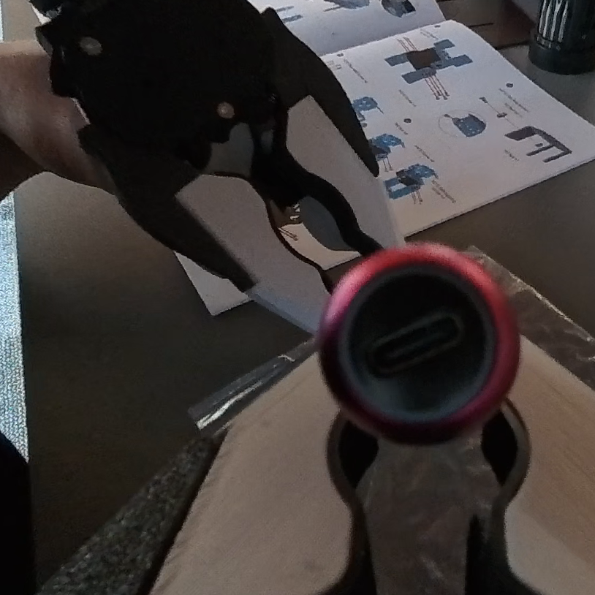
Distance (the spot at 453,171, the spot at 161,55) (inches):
8.0
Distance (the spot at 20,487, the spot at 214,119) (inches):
6.8
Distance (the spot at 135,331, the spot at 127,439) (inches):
2.5
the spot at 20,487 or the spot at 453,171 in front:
spot at 20,487
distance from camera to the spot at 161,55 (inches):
9.1
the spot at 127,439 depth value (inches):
10.7
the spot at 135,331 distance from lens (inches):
12.5
